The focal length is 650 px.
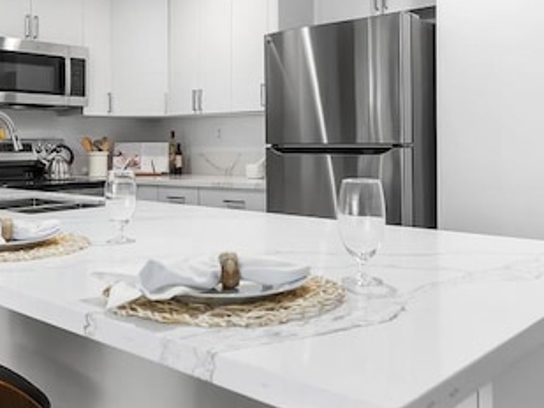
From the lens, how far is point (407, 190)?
2880 millimetres

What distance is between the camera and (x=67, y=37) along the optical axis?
166 inches

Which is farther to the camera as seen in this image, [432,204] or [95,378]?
[432,204]

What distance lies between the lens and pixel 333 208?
307cm

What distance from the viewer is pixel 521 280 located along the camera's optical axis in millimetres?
1099

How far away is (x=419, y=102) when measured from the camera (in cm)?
290

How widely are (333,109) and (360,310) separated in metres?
2.19

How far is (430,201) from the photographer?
2.99m

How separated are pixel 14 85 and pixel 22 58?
6.7 inches

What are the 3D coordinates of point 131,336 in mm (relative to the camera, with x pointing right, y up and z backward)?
(-179, -167, -827)

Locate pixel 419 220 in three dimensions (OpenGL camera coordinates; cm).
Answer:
(65, -7, -292)

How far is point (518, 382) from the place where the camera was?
913 millimetres

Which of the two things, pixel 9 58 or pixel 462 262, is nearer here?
pixel 462 262

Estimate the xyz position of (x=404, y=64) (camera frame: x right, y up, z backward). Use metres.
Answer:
(0.57, 0.61, -2.82)

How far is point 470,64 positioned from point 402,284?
190 centimetres

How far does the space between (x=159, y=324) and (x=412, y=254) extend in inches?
27.0

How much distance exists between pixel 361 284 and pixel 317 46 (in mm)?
2198

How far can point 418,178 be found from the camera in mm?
2903

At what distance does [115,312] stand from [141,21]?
3.98 meters

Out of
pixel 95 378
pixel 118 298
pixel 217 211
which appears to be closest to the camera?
pixel 118 298

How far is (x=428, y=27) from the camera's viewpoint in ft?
9.67

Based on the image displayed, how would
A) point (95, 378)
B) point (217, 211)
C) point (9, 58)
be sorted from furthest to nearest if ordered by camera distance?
point (9, 58)
point (217, 211)
point (95, 378)

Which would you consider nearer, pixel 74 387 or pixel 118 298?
pixel 118 298
